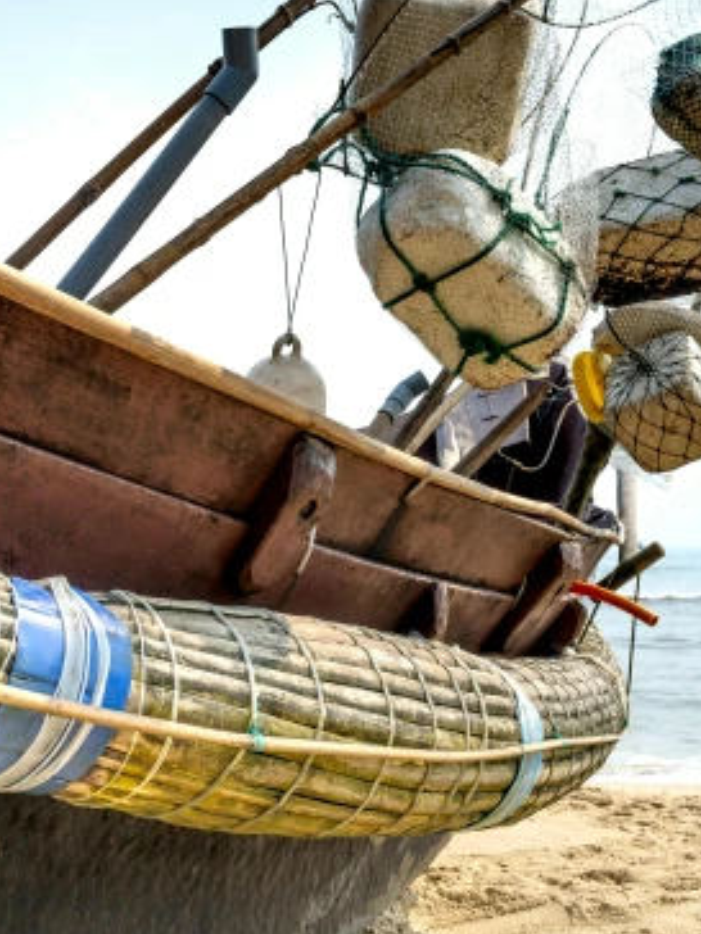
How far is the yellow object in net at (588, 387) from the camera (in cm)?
431.2
